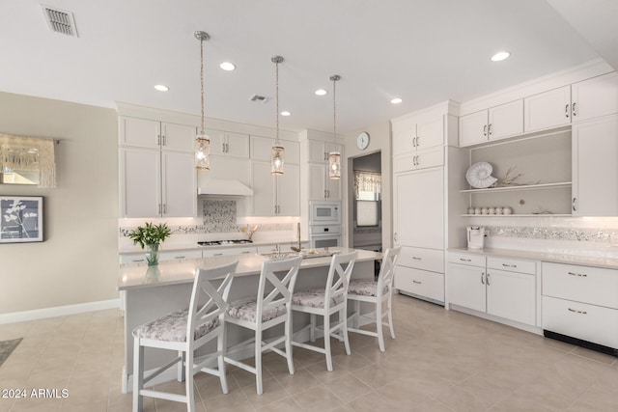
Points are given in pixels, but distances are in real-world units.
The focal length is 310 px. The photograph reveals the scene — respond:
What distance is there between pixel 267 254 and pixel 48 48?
2729 millimetres

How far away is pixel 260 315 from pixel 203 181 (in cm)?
305

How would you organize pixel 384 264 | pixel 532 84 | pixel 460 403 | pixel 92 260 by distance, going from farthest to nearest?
1. pixel 92 260
2. pixel 532 84
3. pixel 384 264
4. pixel 460 403

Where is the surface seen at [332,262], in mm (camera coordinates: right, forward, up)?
(197, 2609, -475)

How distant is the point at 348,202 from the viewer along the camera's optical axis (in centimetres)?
589

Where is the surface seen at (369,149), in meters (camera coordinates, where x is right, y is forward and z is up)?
(1.05, 5.45, 0.99)

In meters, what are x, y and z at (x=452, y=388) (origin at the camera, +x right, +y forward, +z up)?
(1.08, 2.35, -1.37)

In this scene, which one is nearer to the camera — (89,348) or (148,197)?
(89,348)

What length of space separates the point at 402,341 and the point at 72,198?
4.47 m

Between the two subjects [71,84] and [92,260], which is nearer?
[71,84]

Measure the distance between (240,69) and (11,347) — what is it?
3603 mm

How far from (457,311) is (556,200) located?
180 cm

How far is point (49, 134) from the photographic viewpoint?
4.06 metres

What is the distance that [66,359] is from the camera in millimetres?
2865

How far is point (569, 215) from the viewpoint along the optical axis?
3387mm

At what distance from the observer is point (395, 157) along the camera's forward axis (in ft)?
16.3

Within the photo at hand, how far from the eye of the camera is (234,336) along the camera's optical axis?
2.76 meters

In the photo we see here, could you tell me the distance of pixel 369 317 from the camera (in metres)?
3.68

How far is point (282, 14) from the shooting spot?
7.64 feet

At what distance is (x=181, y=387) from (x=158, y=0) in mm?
2812

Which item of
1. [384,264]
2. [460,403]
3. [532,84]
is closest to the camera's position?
[460,403]

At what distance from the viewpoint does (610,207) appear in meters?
3.03

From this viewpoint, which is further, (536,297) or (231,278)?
(536,297)
